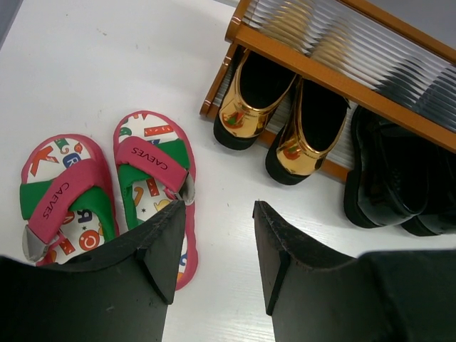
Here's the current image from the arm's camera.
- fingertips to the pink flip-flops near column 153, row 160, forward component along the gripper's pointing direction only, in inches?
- 5.8 in
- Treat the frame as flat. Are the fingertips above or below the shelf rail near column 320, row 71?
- below
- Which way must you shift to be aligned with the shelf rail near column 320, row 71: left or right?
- right
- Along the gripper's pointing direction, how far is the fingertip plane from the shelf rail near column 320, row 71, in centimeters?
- 21.9 cm
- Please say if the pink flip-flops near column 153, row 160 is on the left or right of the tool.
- left
